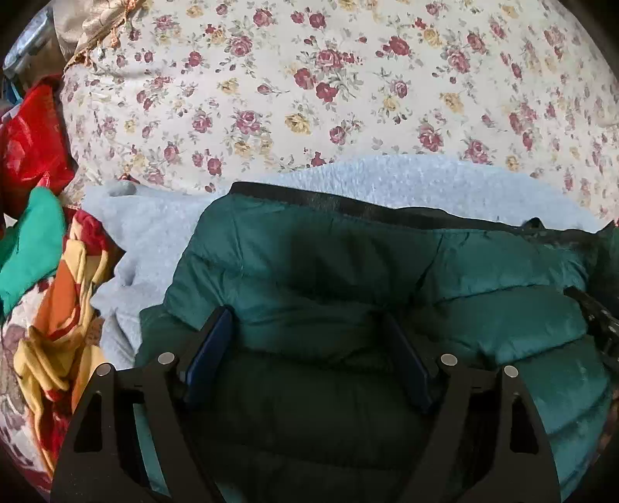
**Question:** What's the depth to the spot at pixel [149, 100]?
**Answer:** I'd say 229 mm.

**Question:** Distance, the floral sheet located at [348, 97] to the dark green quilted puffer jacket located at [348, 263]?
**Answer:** Estimated: 182 mm.

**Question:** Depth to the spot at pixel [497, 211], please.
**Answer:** The depth is 182 mm.

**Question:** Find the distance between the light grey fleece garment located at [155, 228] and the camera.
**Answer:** About 215 mm from the camera.

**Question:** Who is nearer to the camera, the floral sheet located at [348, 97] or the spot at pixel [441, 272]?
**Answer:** The spot at pixel [441, 272] is in front.

